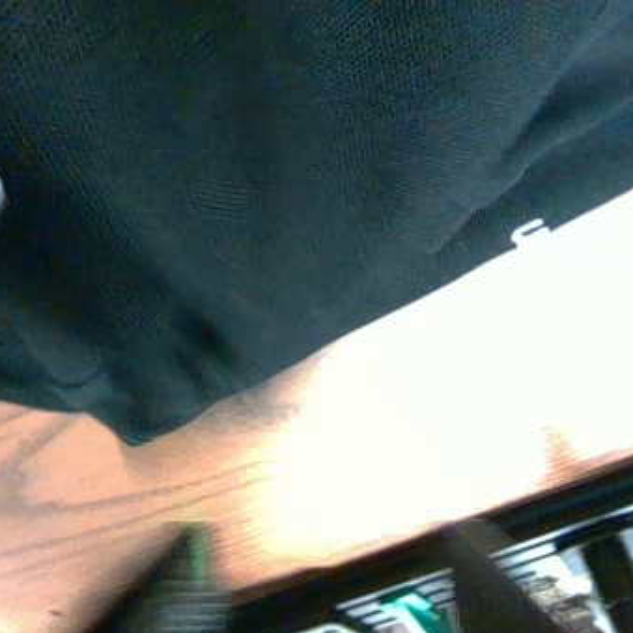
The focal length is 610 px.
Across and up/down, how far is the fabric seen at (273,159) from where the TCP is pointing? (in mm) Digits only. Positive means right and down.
[-12, -46]
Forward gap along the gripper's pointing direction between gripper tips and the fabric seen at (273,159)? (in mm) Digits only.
79
